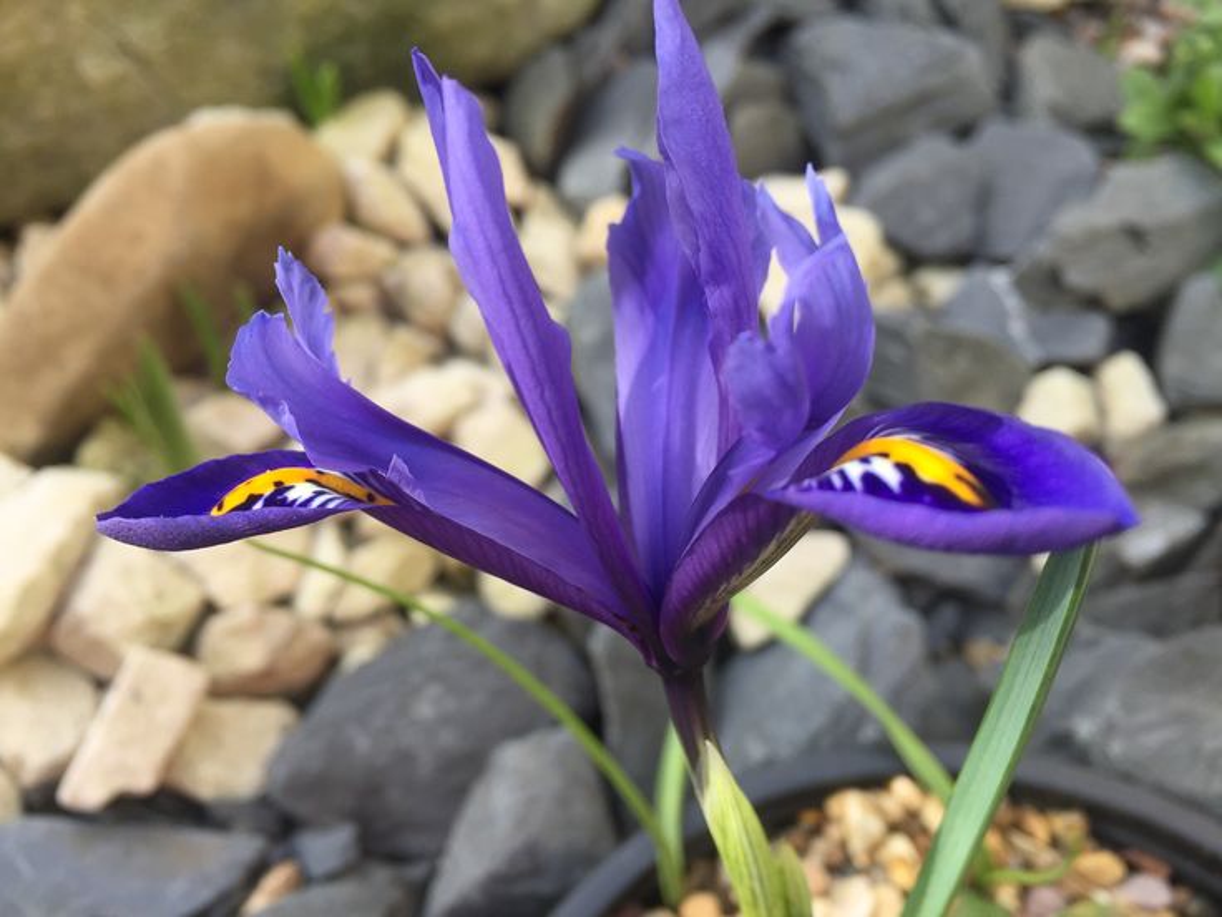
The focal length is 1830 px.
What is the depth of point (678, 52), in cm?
12.1
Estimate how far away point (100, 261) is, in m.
0.240
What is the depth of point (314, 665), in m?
0.222
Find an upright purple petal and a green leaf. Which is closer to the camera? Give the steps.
Upright purple petal: at (518, 311), depth ≈ 12.5 cm
Green leaf: at (538, 698), depth ≈ 17.2 cm
Compare the depths: 12.5 < 17.2
Answer: upright purple petal
